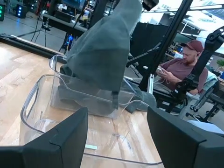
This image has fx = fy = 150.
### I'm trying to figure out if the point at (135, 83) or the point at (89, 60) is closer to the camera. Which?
The point at (89, 60)

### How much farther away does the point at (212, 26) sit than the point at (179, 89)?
Approximately 3.01m

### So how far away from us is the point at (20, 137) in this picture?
Approximately 0.26m

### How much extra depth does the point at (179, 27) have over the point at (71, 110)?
Approximately 0.32m

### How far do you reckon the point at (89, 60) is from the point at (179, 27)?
Approximately 0.57m

